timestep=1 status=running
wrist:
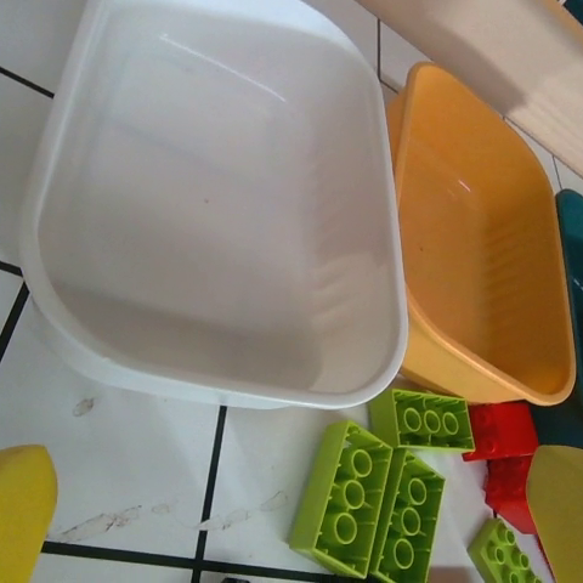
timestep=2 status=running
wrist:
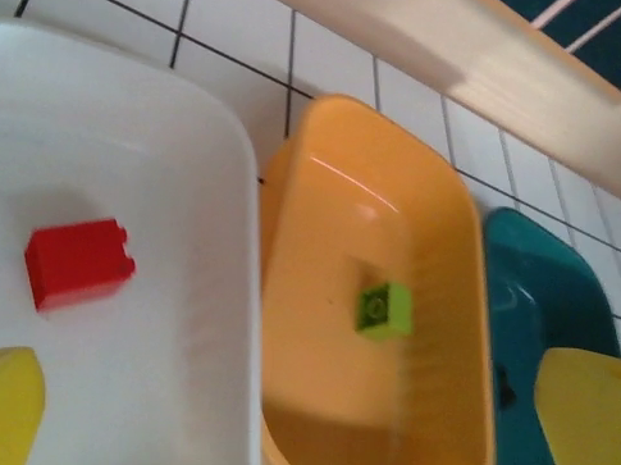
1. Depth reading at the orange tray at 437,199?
39.4 cm from the camera.
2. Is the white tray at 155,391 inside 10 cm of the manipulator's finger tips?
Nope
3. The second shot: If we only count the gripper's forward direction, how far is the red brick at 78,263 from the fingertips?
12.2 cm from the fingertips.
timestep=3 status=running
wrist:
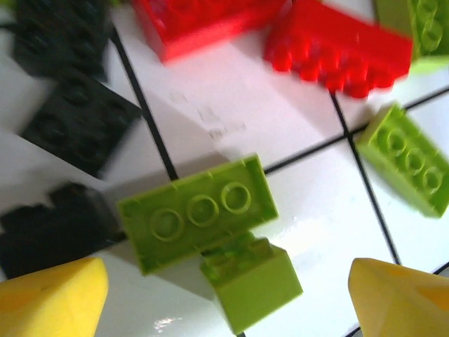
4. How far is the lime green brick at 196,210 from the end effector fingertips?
It measures 3.4 cm.
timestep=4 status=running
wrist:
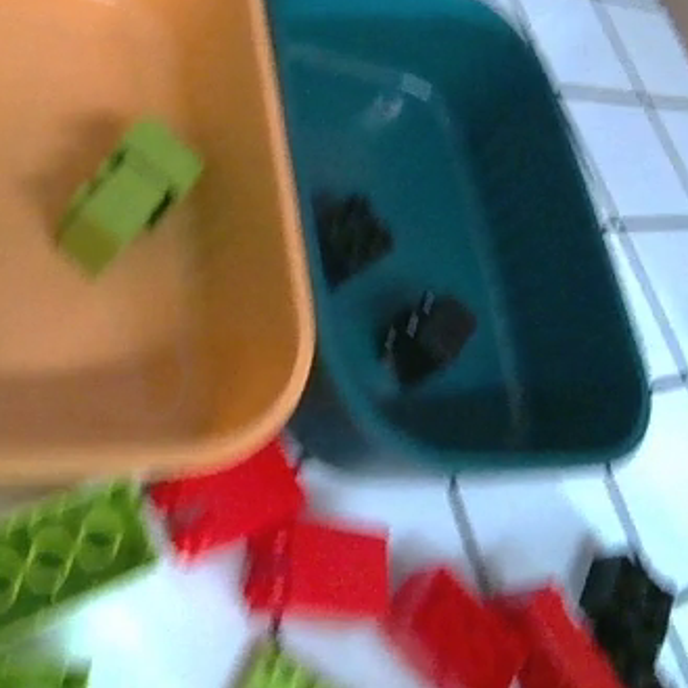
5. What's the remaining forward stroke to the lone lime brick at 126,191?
Still 21.1 cm.
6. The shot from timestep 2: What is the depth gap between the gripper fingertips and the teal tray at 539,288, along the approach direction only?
About 30.8 cm, forward only.
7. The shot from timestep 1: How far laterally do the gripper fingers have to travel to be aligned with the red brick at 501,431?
Around 13.1 cm right.
